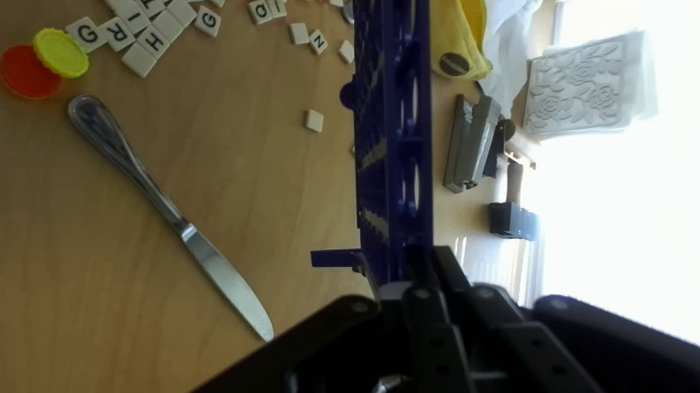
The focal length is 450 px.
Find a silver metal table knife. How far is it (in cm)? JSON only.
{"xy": [92, 119], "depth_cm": 31.0}
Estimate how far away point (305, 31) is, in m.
0.45
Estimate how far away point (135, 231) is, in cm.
33.6
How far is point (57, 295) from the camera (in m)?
0.30
